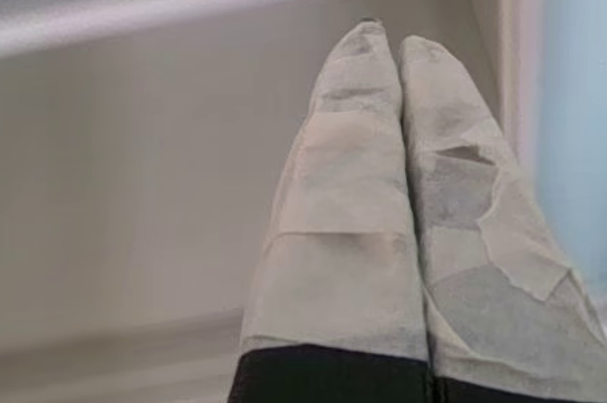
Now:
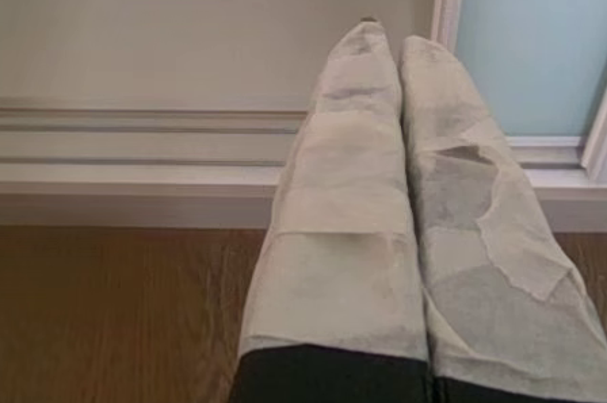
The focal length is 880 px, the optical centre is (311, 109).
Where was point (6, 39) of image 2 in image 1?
[78, 267]
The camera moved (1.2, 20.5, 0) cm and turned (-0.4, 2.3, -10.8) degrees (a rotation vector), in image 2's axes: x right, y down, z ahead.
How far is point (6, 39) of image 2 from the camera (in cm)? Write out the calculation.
In image 1: (78, 267)
Lens distortion: small
Corrected for the turn = (78, 267) rotated by (0.4, -2.3, 10.8) degrees = (15, 212)
Parallax in y = 212 − 39 = 173 px
Pixels from centre = 212 − 109 = 103 px
Depth = (focal length × move down − pixels from centre × move ahead) ÷ parallax = (880 × 20.5 − 103 × 0) ÷ 173 = (18040 − 0) ÷ 173 = 18040 ÷ 173 = 104.3 cm
